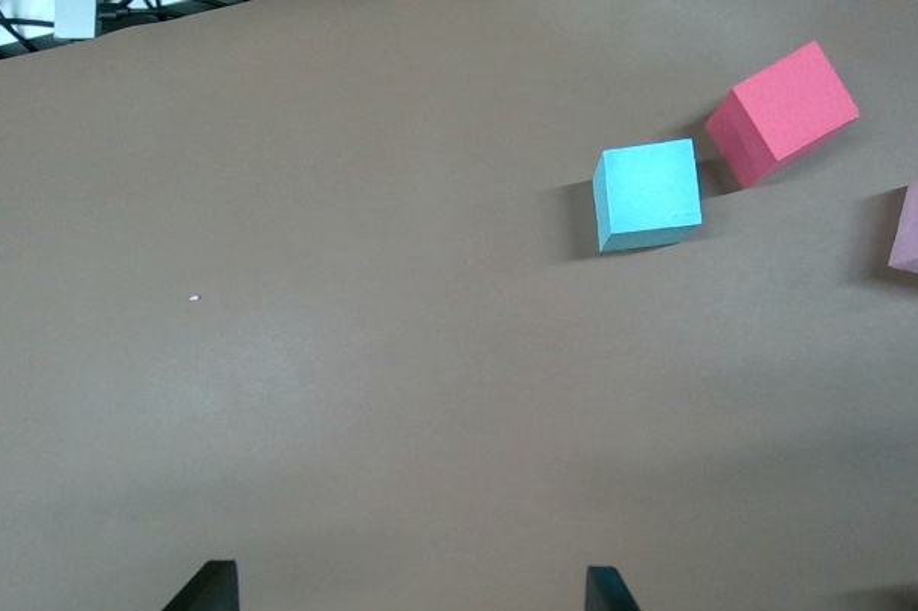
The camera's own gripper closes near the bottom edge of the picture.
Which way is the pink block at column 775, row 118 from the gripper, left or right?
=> Right.
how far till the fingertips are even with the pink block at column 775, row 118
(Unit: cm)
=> 25.0 cm.
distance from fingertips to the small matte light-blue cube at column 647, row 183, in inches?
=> 13.4 in.
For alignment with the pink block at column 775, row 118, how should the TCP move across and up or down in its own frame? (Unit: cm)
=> Right 22.9 cm, up 21.2 cm.
